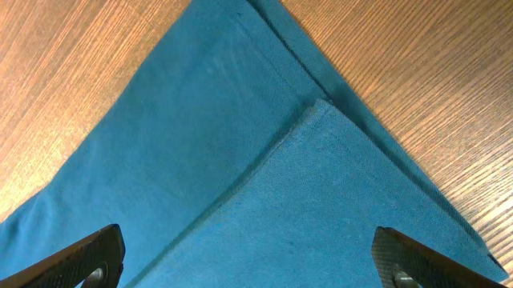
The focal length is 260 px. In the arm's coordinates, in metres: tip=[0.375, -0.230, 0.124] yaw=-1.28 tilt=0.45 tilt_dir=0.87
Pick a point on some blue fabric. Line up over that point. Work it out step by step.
Blue fabric: at (234, 73)
Spot straight below the gripper: (294, 176)
Gap right in the picture ~ -0.054 m
Gap up in the picture ~ 0.089 m
Picture right, in the arm's axes = (cos(yaw), sin(yaw)) = (cos(-1.28), sin(-1.28)) = (0.287, -0.958)
Picture up, in the arm's axes = (-sin(yaw), cos(yaw)) = (0.958, 0.287)
Move = gap right * picture right + gap up * picture up = -0.054 * (0.287, -0.958) + 0.089 * (0.958, 0.287) = (0.070, 0.077) m
Goal = tip + move = (0.375, -0.230) + (0.070, 0.077) = (0.445, -0.153) m
Distance to move = sqrt(0.070**2 + 0.077**2) = 0.104 m
Lined up before moving (within 0.02 m)? 0.104 >= 0.02, so no
